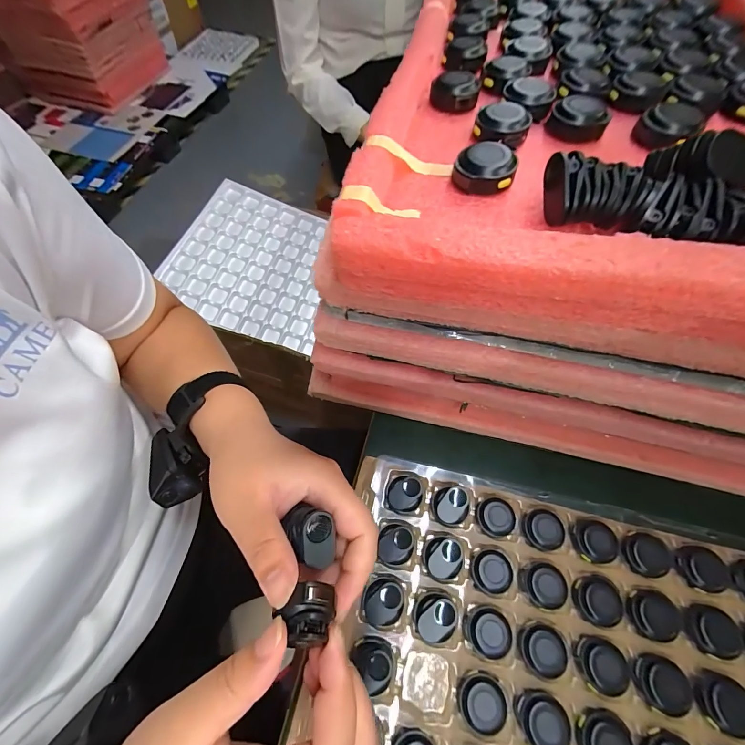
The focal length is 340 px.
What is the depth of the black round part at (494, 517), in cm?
26.4
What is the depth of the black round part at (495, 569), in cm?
24.8
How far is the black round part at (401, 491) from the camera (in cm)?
26.8
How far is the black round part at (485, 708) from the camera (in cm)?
21.3
